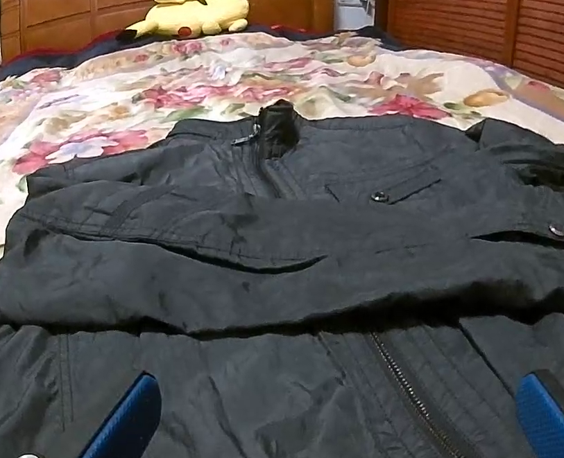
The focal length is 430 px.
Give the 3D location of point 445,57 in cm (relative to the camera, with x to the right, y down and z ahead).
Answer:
(35.8, -39.8, 86.8)

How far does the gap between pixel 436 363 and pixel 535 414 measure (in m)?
0.120

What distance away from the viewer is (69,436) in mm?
78

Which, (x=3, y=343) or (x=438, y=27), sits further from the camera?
(x=438, y=27)

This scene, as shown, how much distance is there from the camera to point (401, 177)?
393 millimetres

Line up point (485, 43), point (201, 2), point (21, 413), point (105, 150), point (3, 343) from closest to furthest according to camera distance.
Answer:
point (21, 413) → point (3, 343) → point (105, 150) → point (485, 43) → point (201, 2)

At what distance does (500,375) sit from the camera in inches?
7.39

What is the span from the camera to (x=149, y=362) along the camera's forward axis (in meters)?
0.226

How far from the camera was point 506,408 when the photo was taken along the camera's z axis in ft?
0.556

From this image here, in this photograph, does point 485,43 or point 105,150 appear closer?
point 105,150

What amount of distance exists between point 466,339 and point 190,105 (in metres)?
0.686

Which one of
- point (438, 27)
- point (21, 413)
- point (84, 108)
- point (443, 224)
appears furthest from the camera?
point (438, 27)

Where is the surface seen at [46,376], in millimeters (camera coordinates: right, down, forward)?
(-143, 83, 215)

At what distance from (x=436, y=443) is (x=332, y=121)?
0.453 meters

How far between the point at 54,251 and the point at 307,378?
0.225 metres

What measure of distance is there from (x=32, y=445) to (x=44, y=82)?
1.321m

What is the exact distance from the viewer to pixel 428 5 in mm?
1253

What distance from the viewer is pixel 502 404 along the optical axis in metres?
0.172

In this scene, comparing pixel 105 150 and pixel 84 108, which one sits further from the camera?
pixel 84 108

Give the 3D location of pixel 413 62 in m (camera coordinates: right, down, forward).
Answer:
(0.294, -0.395, 0.909)

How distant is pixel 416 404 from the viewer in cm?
18.3

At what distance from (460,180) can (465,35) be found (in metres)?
0.996

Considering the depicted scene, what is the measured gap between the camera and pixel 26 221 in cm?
33.5
